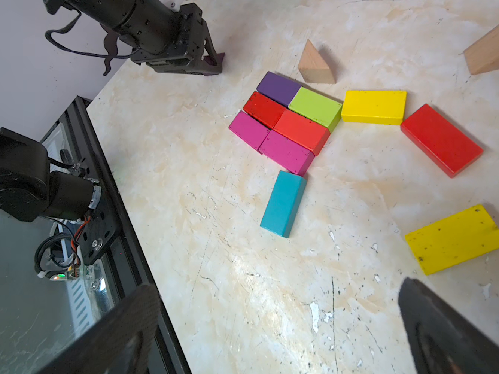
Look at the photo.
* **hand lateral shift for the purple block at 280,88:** 0.1cm to the right.
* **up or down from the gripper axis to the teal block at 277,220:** Down.
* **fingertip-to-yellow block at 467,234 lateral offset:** 14.4cm to the right.
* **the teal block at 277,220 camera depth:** 26.2cm.
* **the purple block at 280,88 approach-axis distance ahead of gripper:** 26.3cm.
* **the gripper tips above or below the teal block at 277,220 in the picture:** Below.
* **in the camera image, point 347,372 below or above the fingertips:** Below.
